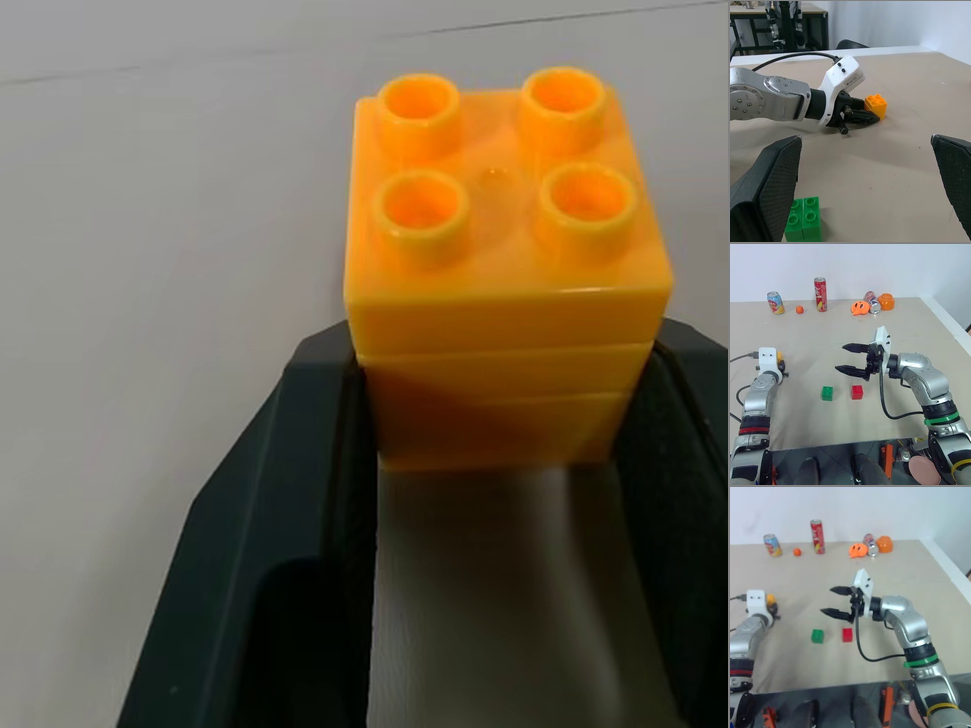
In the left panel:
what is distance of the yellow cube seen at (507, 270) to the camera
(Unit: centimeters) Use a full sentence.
Measured from the camera, the yellow cube seen at (507, 270) is 6.9 centimeters away.
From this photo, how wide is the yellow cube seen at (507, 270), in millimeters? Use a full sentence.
In reality, the yellow cube seen at (507, 270) is 32 millimeters wide.
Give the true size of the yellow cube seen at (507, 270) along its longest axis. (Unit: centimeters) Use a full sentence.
The length of the yellow cube seen at (507, 270) is about 4.6 centimeters.
